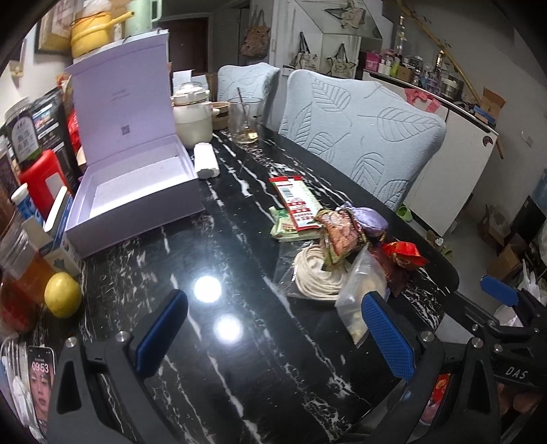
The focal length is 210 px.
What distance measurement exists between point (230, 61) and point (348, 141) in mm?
3259

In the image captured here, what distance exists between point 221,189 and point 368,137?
0.341m

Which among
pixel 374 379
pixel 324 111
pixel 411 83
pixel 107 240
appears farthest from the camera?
pixel 411 83

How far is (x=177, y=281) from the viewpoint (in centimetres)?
22.3

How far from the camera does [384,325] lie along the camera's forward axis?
0.080 metres

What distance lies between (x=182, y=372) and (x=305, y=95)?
2.086 ft

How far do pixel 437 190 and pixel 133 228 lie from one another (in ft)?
5.720

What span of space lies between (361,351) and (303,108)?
0.569m

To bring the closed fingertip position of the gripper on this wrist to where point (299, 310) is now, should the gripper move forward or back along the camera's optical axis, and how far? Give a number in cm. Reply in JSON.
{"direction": "forward", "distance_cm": 8.0}

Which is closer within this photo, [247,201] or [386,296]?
[386,296]

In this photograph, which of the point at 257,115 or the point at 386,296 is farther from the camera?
the point at 257,115

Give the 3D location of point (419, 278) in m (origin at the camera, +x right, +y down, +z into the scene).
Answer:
(0.210, 0.069, 0.241)

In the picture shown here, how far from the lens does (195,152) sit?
1.342ft

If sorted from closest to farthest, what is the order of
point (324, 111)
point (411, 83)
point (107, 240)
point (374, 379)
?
point (374, 379) → point (107, 240) → point (324, 111) → point (411, 83)

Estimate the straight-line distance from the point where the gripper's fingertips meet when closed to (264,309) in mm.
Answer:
92

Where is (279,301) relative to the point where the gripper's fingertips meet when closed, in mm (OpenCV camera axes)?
(8, 41, 86)

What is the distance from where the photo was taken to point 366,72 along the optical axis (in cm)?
123.9

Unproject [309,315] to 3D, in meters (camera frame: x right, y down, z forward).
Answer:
(0.039, 0.090, 0.206)

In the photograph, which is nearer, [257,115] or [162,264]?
[162,264]

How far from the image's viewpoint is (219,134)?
1.759 ft

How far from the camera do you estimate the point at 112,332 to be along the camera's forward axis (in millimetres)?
164

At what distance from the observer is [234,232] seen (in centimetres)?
28.2

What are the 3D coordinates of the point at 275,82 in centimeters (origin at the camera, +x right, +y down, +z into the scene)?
(1.1, -48.7, 56.6)

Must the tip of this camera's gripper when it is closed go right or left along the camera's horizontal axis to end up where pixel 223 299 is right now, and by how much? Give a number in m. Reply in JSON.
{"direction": "left", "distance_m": 0.053}

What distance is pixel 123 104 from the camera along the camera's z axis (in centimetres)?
29.3

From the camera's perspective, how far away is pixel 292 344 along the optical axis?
7.22 inches

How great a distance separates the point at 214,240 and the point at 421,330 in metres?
0.293
